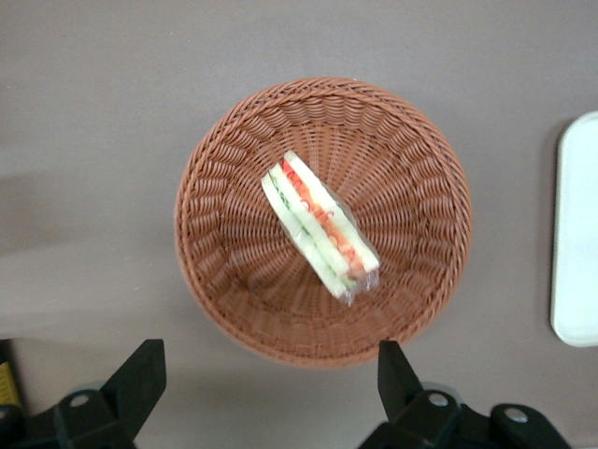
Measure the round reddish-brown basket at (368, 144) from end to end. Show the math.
Real span ~ 28.9 cm
Edge pixels: (175, 222), (470, 222)
Span in the image = 470 - 175 = 295 px
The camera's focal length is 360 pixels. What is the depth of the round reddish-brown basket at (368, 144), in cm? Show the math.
Distance = focal length * real span / span in the image = 360 * 28.9 / 295 = 35.3 cm
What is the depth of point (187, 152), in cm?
39.8
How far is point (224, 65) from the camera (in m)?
0.38
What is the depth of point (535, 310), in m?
0.43
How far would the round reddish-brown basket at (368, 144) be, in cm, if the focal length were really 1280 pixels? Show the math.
Distance = focal length * real span / span in the image = 1280 * 28.9 / 295 = 125.4 cm
